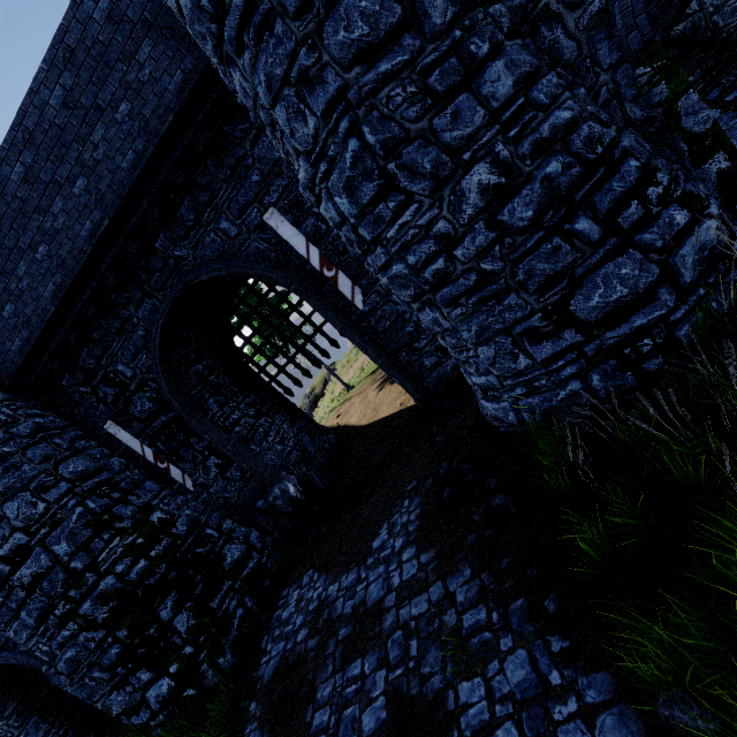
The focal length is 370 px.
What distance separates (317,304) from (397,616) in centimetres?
651

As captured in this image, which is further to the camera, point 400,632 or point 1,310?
point 1,310

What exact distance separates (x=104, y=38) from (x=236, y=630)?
41.0 feet

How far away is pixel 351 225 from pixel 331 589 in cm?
665

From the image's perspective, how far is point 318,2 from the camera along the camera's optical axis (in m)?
4.01

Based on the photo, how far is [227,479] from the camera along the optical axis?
36.3ft

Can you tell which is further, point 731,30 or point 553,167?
point 731,30

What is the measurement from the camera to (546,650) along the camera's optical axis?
349 centimetres

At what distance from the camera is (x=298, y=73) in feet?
14.0

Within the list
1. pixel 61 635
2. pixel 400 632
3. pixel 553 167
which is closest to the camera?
pixel 553 167

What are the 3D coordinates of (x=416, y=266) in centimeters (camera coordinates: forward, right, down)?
(491, 64, -136)

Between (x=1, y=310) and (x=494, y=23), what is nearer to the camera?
(x=494, y=23)

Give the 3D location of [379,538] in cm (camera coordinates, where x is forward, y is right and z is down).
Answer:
(713, 21, 329)

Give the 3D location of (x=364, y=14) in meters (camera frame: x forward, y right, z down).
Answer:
(3.98, -0.04, -3.83)

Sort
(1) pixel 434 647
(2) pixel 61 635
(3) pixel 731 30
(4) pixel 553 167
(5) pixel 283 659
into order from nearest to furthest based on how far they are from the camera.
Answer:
(4) pixel 553 167
(1) pixel 434 647
(5) pixel 283 659
(2) pixel 61 635
(3) pixel 731 30

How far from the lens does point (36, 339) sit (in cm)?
922

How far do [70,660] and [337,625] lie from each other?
251 inches

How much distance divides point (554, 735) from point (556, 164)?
5.48 meters

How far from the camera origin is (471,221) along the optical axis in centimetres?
438

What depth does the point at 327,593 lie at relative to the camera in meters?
7.17

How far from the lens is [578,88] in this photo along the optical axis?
463 centimetres

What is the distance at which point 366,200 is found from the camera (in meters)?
4.64

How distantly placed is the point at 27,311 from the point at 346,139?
31.1 feet
